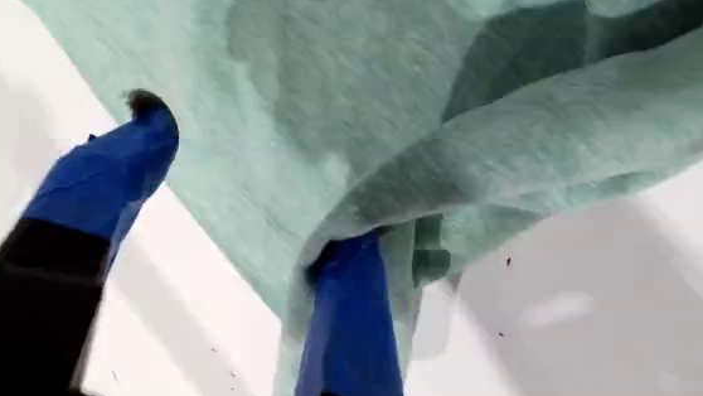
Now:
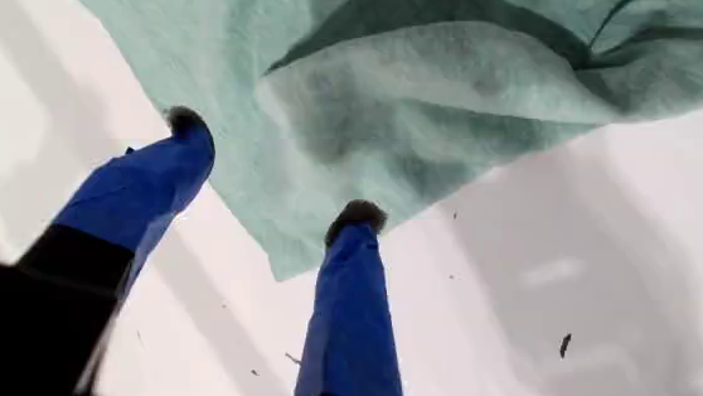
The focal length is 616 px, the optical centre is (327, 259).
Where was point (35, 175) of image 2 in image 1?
out of view
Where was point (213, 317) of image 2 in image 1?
[198, 360]
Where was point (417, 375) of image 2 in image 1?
out of view
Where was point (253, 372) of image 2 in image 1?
out of view
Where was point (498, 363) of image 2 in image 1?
out of view
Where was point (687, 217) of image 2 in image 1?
out of view
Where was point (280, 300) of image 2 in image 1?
[277, 348]
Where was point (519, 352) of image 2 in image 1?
out of view
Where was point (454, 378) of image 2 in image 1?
out of view
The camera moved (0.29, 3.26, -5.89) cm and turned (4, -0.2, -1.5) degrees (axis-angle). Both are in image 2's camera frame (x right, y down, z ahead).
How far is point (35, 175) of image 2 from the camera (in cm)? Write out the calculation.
In image 1: out of view, so can't triangulate
Depth by eye ≈ 35.1 cm
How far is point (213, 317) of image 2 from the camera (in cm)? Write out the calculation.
In image 1: (198, 360)
Lens distortion: small
Without the rotation = (198, 360) rotated by (-4, 0.2, 1.5) degrees = (195, 401)
Disparity in y = 401 − 317 = 84 px
Pixels from centre = 401 − 259 = 142 px
Depth = (focal length × move down − pixels from centre × move ahead) / disparity = (616 × 3.26 − 142 × (-5.89)) / 84 = (2008.16 − (-836.38)) / 84 = 2844.54 / 84 = 33.9 cm
